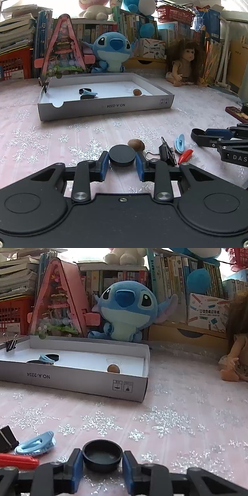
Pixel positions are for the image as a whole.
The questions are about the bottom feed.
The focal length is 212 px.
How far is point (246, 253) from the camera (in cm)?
39.9
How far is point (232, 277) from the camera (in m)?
0.49
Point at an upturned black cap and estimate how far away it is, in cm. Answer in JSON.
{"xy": [102, 456], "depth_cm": 16.1}
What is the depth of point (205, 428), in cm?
23.2
